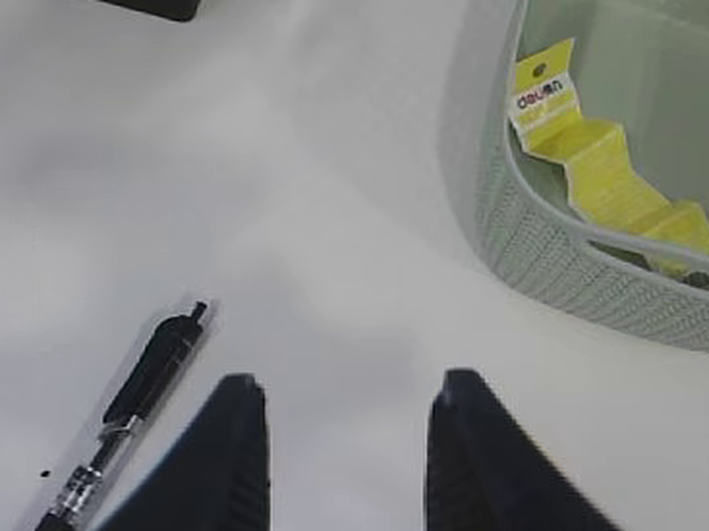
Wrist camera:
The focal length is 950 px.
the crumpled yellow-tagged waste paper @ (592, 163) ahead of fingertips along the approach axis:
28.8 cm.
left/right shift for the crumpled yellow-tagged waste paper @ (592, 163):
11.5 cm right.
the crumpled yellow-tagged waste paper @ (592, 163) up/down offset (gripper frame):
8.5 cm down.
